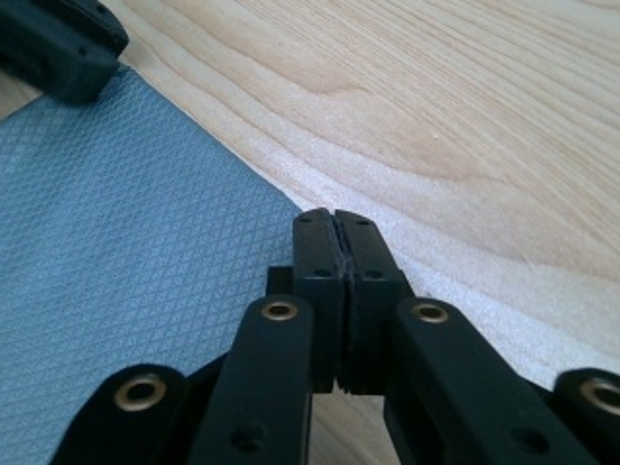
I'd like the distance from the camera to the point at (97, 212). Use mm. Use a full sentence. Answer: The estimated depth of the point at (97, 212) from the camera is 124 millimeters.
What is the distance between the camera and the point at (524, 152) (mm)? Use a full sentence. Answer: The image puts the point at (524, 152) at a depth of 131 millimeters.
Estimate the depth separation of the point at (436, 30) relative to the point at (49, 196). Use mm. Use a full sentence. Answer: The additional distance from the camera to the point at (436, 30), beyond the point at (49, 196), is 29 millimeters.
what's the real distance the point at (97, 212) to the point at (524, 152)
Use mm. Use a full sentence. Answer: The straight-line distance between the point at (97, 212) and the point at (524, 152) is 131 millimeters.
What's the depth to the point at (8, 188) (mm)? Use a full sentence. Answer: Along the camera's viewing axis, the point at (8, 188) is 128 millimeters out.
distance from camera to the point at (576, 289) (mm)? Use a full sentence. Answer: The range from the camera to the point at (576, 289) is 111 millimeters.
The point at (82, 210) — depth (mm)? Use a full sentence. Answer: The point at (82, 210) is at a depth of 124 millimeters.
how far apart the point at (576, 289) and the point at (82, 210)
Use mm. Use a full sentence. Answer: From the point at (576, 289) to the point at (82, 210) it is 140 millimeters.
